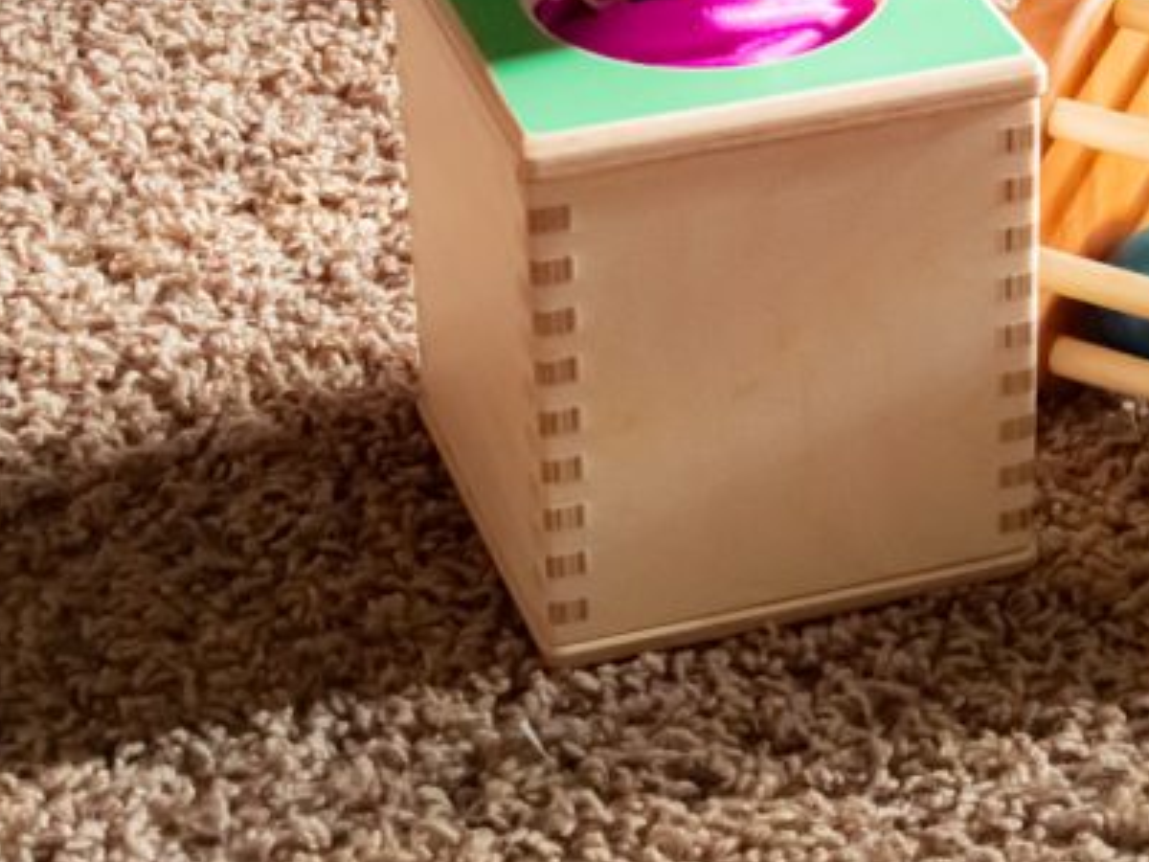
Q1. How far is the light wood box from where the picture was taken, in cm? Round it. Say it as you would aloud.
A1. one hundred twenty centimetres

Q2. How far is it from the green box lid at 647,90 over to the light wood box at 719,297, in cm? Round it. Say it as you would aloud.
A2. five centimetres

Q3. Give me the range from the camera to the green box lid. In cm, please. Round it. Say it as you would aloud.
A3. one hundred eighteen centimetres

